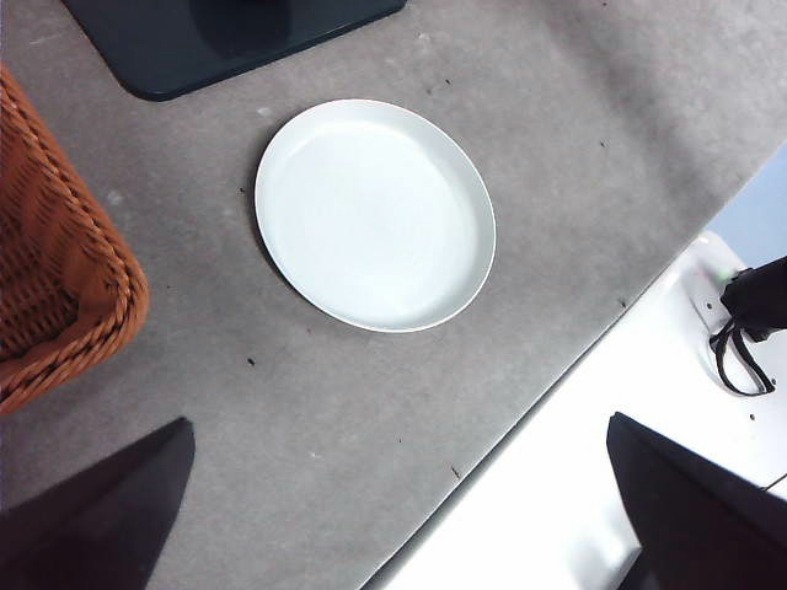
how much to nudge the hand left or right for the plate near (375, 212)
left 2.2 cm

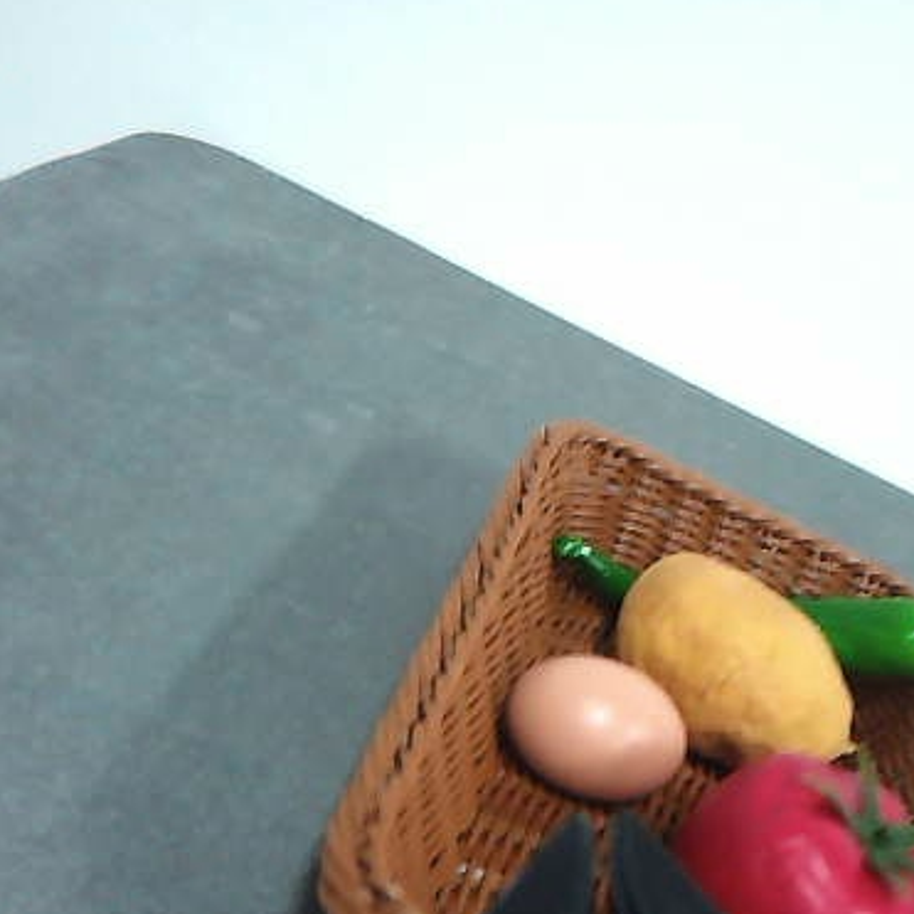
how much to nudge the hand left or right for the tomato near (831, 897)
right 5.6 cm

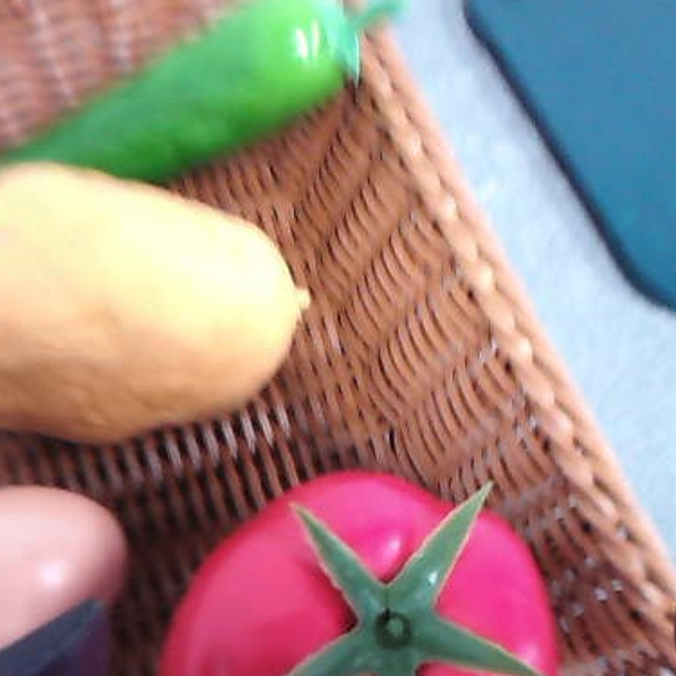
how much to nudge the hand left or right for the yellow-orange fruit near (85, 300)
left 7.0 cm

